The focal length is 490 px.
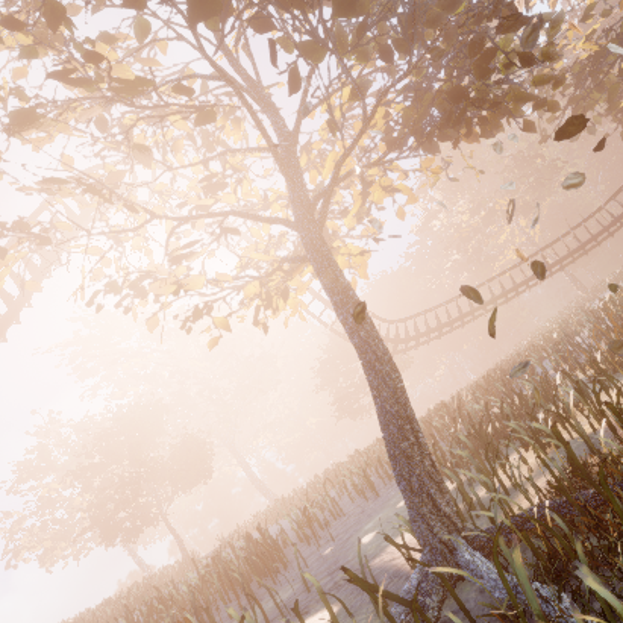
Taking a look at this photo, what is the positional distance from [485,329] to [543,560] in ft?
240

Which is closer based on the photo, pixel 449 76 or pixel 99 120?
pixel 449 76

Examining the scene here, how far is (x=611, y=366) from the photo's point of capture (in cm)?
1193

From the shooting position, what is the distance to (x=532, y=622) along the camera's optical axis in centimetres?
308

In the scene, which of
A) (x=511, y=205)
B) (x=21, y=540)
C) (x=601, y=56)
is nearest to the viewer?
(x=511, y=205)

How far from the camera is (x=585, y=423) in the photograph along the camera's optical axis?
9117 mm

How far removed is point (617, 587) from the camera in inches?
154

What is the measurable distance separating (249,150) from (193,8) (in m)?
3.54

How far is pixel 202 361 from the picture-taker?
44.9 metres

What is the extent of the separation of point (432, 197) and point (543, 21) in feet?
152

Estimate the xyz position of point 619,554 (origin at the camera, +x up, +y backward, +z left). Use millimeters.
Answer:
(-2189, -4171, -2795)

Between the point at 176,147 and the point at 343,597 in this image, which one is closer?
the point at 343,597

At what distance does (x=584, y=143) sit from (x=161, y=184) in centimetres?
6011

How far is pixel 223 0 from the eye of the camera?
637 cm

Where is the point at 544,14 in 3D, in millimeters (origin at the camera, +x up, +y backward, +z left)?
(5120, -7622, -4024)

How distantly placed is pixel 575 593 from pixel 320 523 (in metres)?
11.8

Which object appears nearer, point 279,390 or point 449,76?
point 449,76

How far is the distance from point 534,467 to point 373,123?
26.7 ft

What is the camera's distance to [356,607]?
24.9 feet

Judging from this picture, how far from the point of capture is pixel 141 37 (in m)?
9.12

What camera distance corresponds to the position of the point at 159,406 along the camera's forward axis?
39.1 metres

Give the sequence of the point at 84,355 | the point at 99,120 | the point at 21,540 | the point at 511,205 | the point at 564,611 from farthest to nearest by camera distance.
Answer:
the point at 84,355 → the point at 21,540 → the point at 99,120 → the point at 511,205 → the point at 564,611

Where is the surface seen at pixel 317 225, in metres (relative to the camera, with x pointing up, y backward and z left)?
(1.40, -7.76, -0.14)
